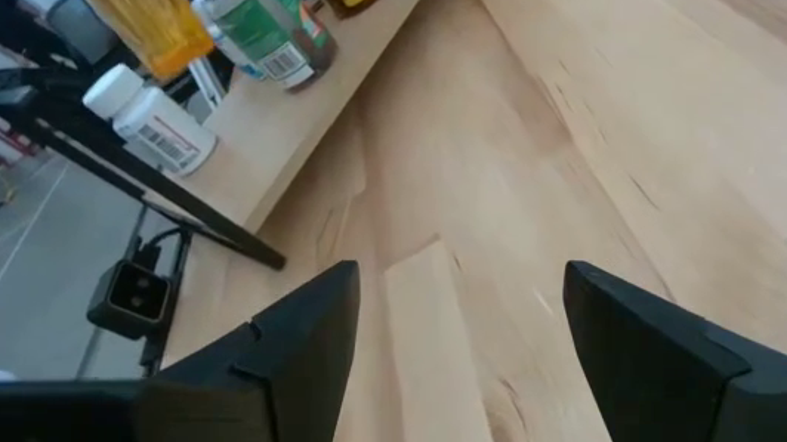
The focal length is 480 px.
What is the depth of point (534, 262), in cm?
23.9
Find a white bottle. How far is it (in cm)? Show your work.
Position in the image: (148, 117)
Endpoints: (134, 139), (169, 97)
Span in pixels = sqrt((169 - 134)^2 + (139 - 97)^2) = 55 px
True span ≈ 4.4 cm
Distance = focal length * true span / span in pixels = 480 * 4.4 / 55 = 38.4 cm
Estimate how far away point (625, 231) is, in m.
0.22
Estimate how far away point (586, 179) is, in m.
0.25
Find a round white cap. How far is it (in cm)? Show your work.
Position in the image: (111, 92)
Endpoints: (93, 110), (133, 71)
Span in pixels = sqrt((133 - 93)^2 + (110 - 71)^2) = 56 px
True span ≈ 4.2 cm
Distance = focal length * true span / span in pixels = 480 * 4.2 / 56 = 36.0 cm
